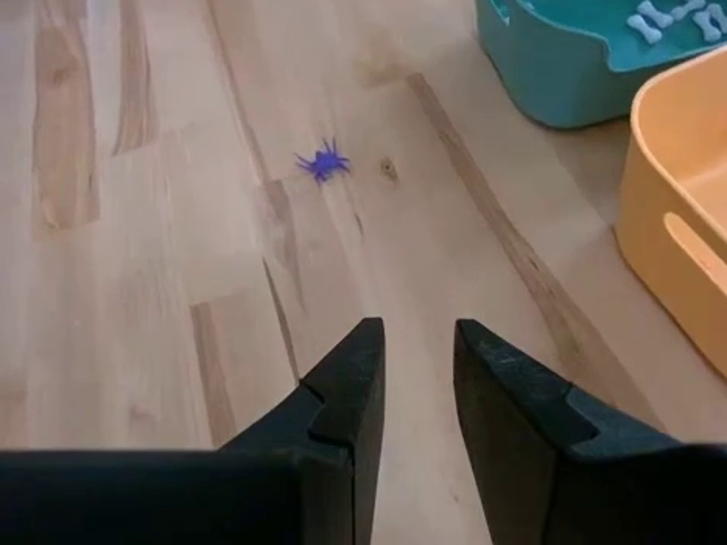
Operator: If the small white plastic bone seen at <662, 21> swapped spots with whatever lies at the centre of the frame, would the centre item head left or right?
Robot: right
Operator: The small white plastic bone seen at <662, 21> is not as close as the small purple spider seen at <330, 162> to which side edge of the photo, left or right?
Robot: left
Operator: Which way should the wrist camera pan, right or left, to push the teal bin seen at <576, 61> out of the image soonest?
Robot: left
